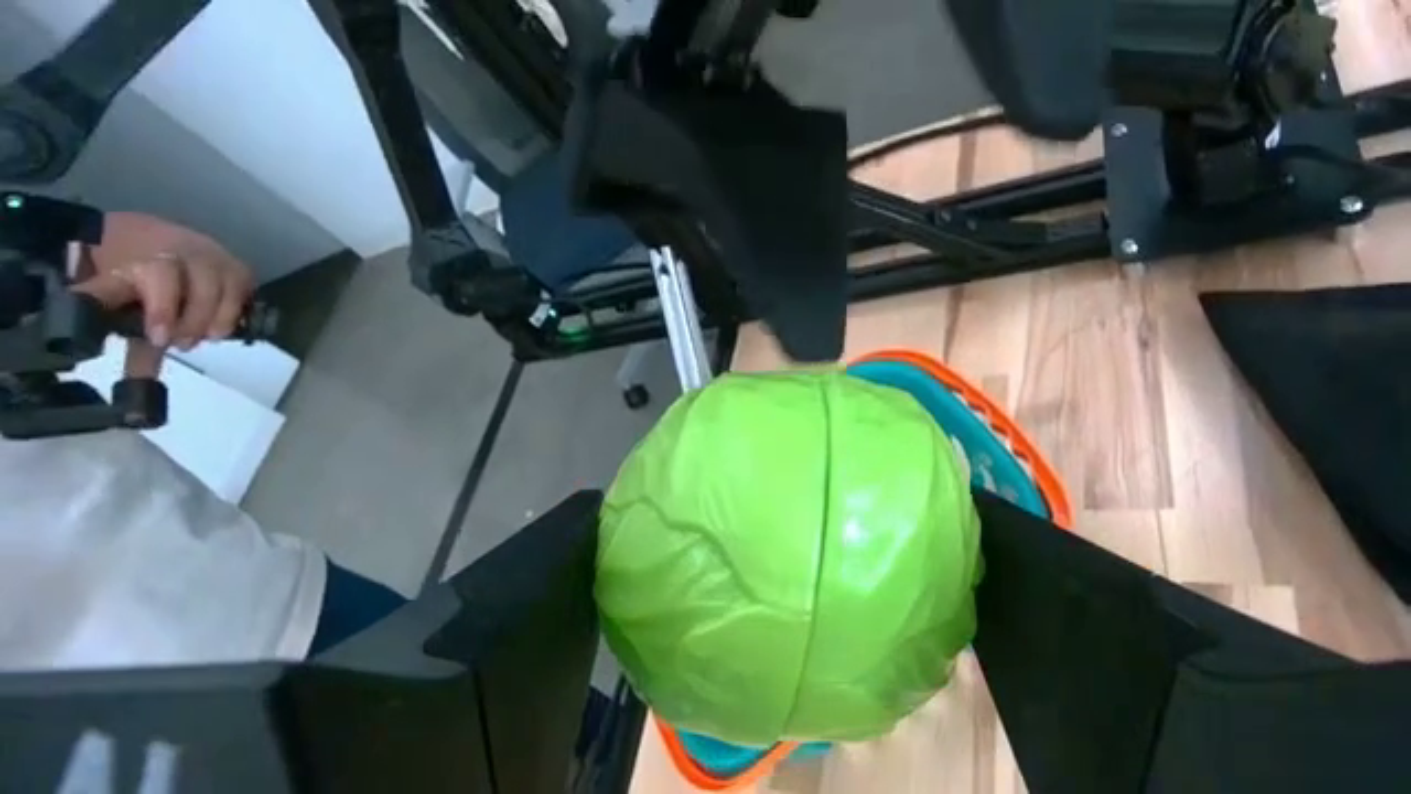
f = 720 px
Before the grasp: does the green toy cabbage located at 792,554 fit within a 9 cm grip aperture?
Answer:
yes
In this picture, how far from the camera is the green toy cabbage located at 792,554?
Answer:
It's about 8.2 cm away.
